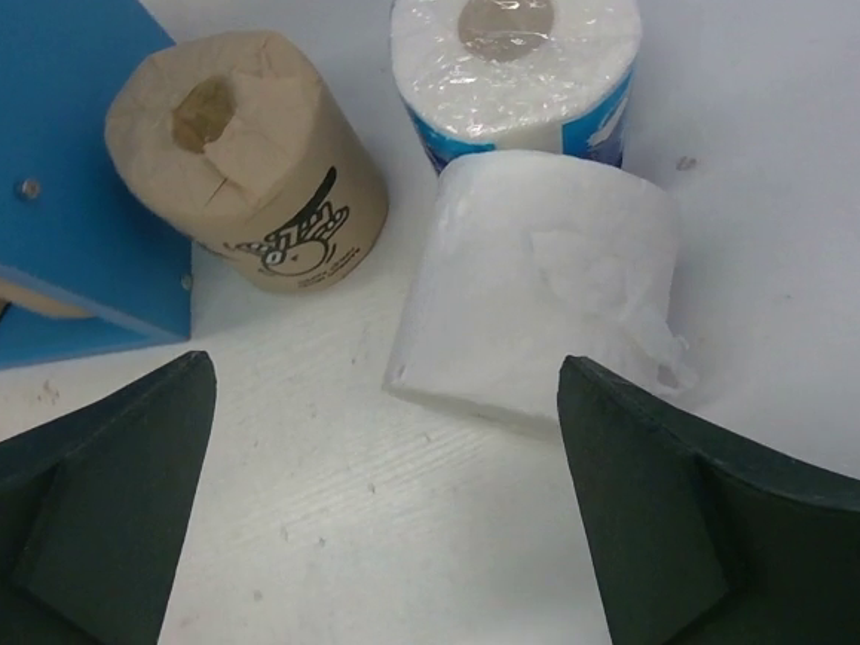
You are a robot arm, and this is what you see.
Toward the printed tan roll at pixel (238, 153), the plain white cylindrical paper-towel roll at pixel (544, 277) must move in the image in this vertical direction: up.
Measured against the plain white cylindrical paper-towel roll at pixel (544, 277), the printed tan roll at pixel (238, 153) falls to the left in the image.
